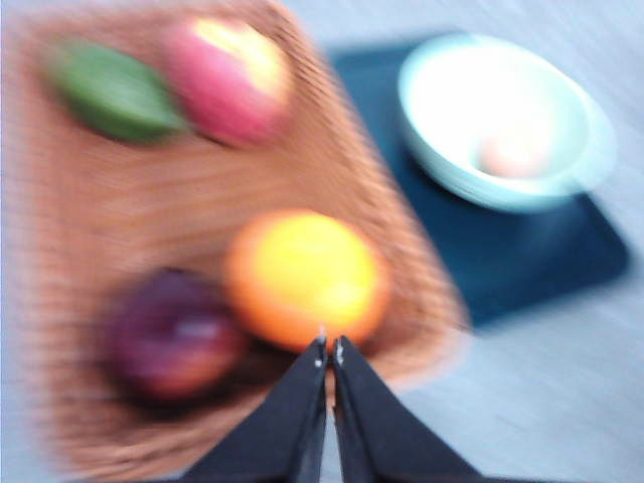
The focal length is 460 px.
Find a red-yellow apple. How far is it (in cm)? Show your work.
Position in the image: (228, 72)
Endpoints: (170, 81), (292, 81)
Apparent size = 292 - 170 = 122 px
Actual size ~ 8.2 cm
Depth = focal length * actual size / apparent size = 460 * 8.2 / 122 = 30.9 cm
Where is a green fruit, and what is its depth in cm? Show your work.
Position in the image: (113, 91)
Endpoints: (49, 61), (183, 128)
Apparent size = sqrt((183 - 49)**2 + (128 - 61)**2) = 150 px
Actual size ~ 9.6 cm
Depth = focal length * actual size / apparent size = 460 * 9.6 / 150 = 29.4 cm
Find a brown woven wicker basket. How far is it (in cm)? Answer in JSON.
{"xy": [106, 211], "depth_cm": 28.1}
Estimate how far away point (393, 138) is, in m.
0.39
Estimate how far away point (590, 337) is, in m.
0.31
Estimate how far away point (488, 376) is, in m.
0.28
